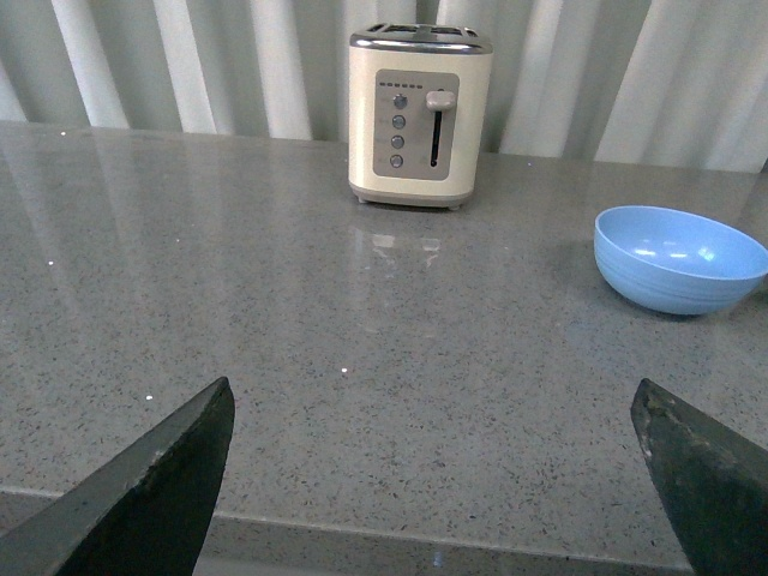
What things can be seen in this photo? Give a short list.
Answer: Toaster, blue bowl, curtain, dark gripper fingers
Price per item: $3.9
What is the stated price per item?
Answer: $3.9
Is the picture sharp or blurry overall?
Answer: Mostly sharp
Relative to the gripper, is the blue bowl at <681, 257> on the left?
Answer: No
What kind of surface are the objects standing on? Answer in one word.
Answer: Countertop
